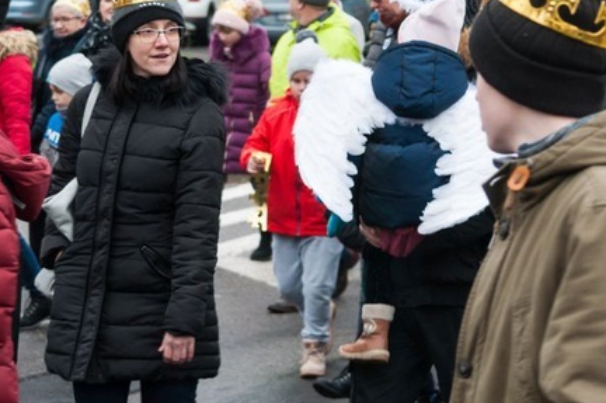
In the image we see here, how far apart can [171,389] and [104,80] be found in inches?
40.7

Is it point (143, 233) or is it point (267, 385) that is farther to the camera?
point (267, 385)

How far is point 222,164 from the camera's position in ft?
17.7

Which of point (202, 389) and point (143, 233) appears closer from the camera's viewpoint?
point (143, 233)

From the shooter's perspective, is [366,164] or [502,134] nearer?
[502,134]

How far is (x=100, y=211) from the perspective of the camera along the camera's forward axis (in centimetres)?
533

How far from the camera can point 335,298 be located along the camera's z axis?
1019cm

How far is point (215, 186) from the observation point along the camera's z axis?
5.35m

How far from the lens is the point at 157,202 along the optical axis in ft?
17.5

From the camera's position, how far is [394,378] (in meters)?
5.41

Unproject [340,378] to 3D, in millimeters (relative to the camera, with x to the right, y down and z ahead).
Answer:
(178, 845, 7975)

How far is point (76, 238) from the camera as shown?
213 inches

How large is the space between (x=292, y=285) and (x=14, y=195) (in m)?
4.13

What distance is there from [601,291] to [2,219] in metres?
2.41

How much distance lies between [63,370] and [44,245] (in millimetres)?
523

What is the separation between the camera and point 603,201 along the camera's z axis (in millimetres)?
2611

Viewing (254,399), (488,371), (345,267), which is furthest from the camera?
(345,267)

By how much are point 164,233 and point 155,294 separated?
0.19 metres

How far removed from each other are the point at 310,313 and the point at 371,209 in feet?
10.5

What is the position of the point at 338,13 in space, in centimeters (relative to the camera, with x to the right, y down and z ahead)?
(25, -130, 1150)

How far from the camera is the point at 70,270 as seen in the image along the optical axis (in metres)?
5.38

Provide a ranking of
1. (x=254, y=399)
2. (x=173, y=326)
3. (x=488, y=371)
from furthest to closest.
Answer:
(x=254, y=399)
(x=173, y=326)
(x=488, y=371)

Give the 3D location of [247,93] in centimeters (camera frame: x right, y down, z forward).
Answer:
(-44, -86, 1331)
